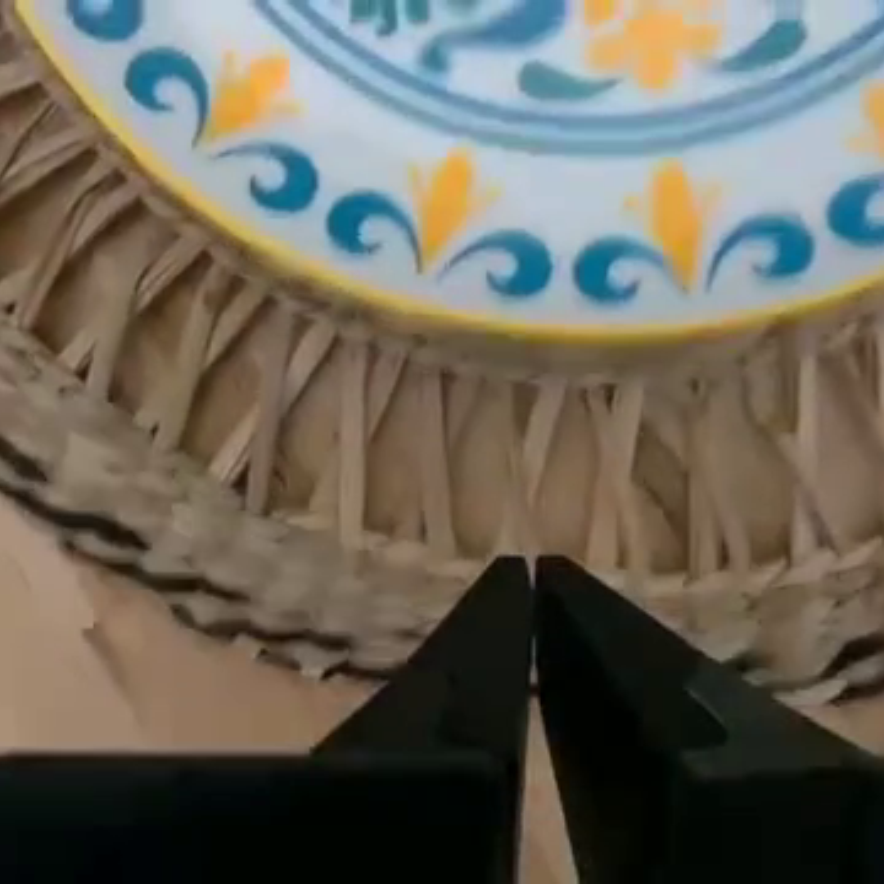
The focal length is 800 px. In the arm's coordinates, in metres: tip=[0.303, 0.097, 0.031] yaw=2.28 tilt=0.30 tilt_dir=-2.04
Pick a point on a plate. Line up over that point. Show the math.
Plate: pixel (607, 170)
Going straight down, the gripper lands at: (536, 528)
Error right in the image ≈ 0.011 m
Error up in the image ≈ 0.064 m
Image right, in the arm's axes = (cos(yaw), sin(yaw)) = (cos(2.28), sin(2.28)) = (-0.651, 0.759)
Image up, in the arm's axes = (-sin(yaw), cos(yaw)) = (-0.759, -0.651)
Move = error right × image right + error up × image up = 0.011 × (-0.651, 0.759) + 0.064 × (-0.759, -0.651) = (-0.056, -0.033) m
Target = tip + move = (0.303, 0.097) + (-0.056, -0.033) = (0.247, 0.064) m
Distance to move = √((-0.056)² + (-0.033)²) = 0.065 m
Already lined up (within 0.02 m)? 0.065 ≥ 0.02, so no
